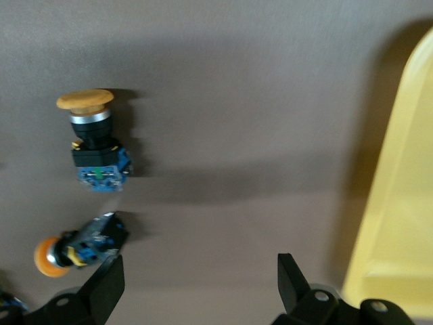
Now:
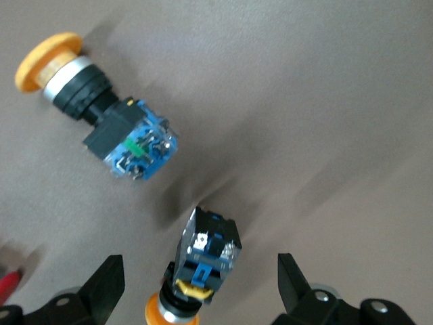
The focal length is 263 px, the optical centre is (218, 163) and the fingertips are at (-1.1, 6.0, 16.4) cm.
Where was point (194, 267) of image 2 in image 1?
[85, 247]
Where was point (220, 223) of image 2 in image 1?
[119, 232]
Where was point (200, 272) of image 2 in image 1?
[86, 252]
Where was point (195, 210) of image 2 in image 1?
[112, 214]
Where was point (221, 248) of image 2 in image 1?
[107, 249]
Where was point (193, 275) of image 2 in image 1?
[81, 250]
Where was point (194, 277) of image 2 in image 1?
[80, 252]
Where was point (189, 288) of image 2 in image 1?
[73, 255]
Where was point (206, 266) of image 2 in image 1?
[92, 251]
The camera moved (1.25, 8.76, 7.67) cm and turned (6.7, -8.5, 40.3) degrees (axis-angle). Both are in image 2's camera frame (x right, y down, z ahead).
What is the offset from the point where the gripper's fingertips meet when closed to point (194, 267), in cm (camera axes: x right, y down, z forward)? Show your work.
In image 1: (85, 247)
Lens distortion: small
Without the rotation = (85, 247) rotated by (-6.7, 8.5, -40.3) degrees = (217, 331)
Disparity in y = 331 − 267 = 64 px
Pixels from centre = 331 − 163 = 168 px
Depth = (focal length × move down − pixels from centre × move ahead) / disparity = (263 × 8.76 − 168 × 7.67) / 64 = (2303.88 − 1288.56) / 64 = 1015.32 / 64 = 15.9 cm
Right of the camera = (x − centre x) × depth / focal length = (194 − 218) × 15.9 / 263 = -1.5 cm
Down from the camera = (y − centre y) × depth / focal length = (267 − 163) × 15.9 / 263 = 6.3 cm
From the fingertips = (right, down, depth) − fingertips = (-1.5, 6.3, 15.9) − (-1.1, 6.0, 16.4) = (-0.4, 0.3, -0.5) cm
Would the fingertips close on that exact spot? yes
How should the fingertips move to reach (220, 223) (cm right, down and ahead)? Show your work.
In image 1: (119, 232)
Lens distortion: small
Without the rotation = (119, 232) rotated by (-6.7, 8.5, -40.3) degrees = (234, 298)
Disparity in y = 298 − 223 = 75 px
Pixels from centre = 298 − 163 = 135 px
Depth = (focal length × move down − pixels from centre × move ahead) / disparity = (263 × 8.76 − 135 × 7.67) / 75 = (2303.88 − 1035.45) / 75 = 1268.43 / 75 = 16.9 cm
Right of the camera = (x − centre x) × depth / focal length = (220 − 218) × 16.9 / 263 = 0.1 cm
Down from the camera = (y − centre y) × depth / focal length = (223 − 163) × 16.9 / 263 = 3.9 cm
From the fingertips = (right, down, depth) − fingertips = (0.1, 3.9, 16.9) − (-1.1, 6.0, 16.4) = (1.2, -2.1, 0.5) cm
Would the fingertips close on that exact spot? no
